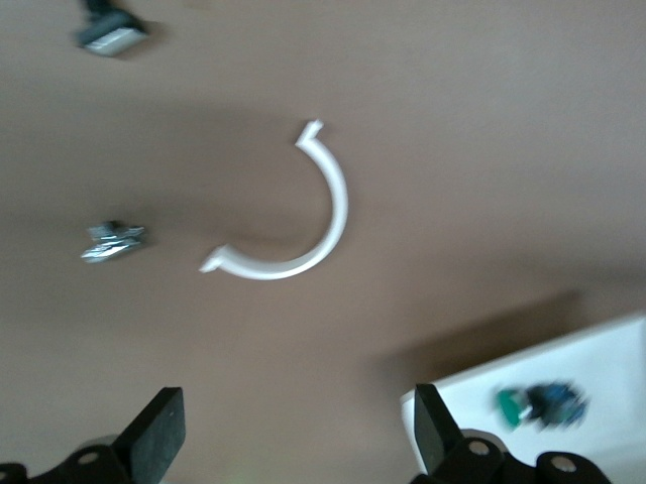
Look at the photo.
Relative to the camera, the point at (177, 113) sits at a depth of 37.8 centimetres.
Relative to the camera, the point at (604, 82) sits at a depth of 36.7 centimetres.
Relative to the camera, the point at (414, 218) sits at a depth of 42.0 centimetres.
